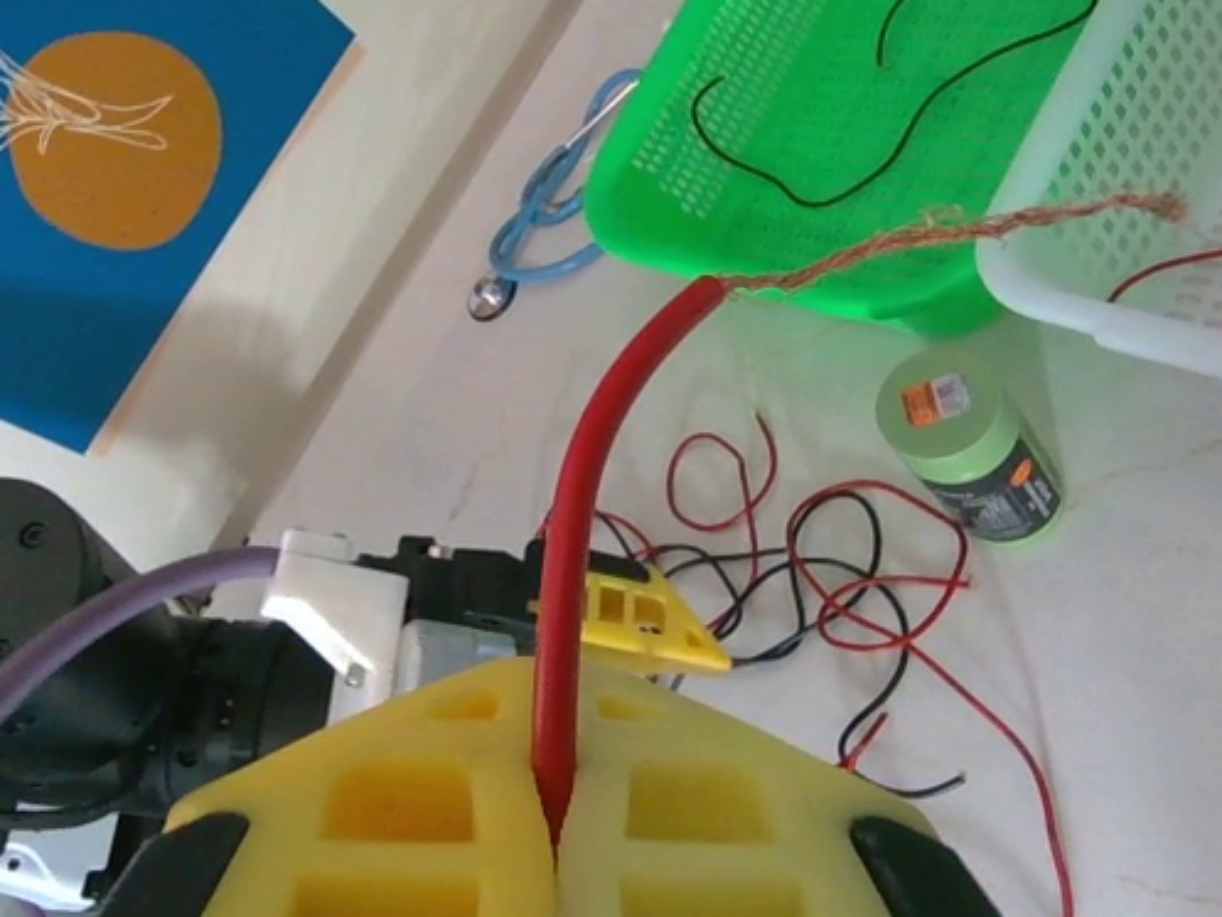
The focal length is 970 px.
which nearer the white basket at <1193, 79> or the small green-lidded jar at <952, 424>:
The small green-lidded jar
estimated depth of the black label at <1001, 507>:
40.1 cm
the small green-lidded jar at <952, 424> physical width:
4.5 cm
est. distance the black label at <1001, 507> to the small green-lidded jar at <952, 424>:
5.9 cm
